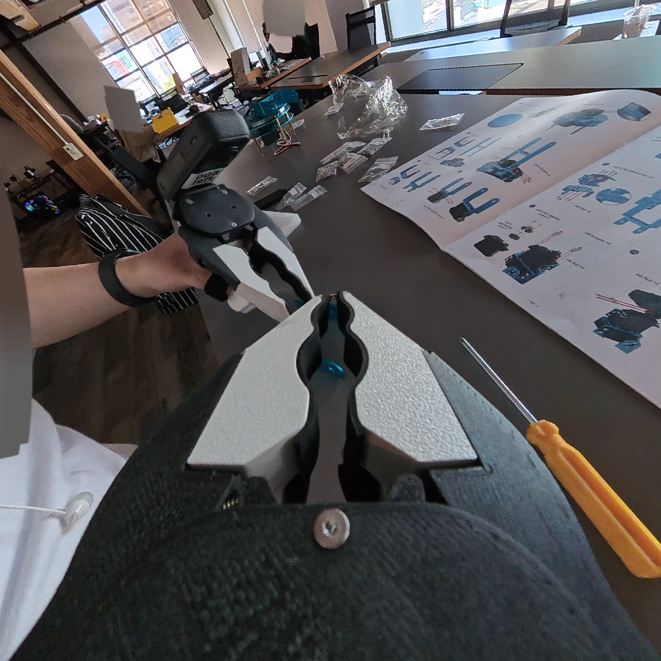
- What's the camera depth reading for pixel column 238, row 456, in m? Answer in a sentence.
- The distance between the lens and pixel column 238, row 456 is 0.067 m.
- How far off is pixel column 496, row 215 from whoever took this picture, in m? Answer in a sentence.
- The depth at pixel column 496, row 215 is 0.298 m.
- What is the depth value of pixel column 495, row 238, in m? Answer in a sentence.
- The z-distance from the camera to pixel column 495, row 238 is 0.279 m.
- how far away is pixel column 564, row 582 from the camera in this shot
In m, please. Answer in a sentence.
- From the lens, pixel column 564, row 582 is about 0.048 m away.
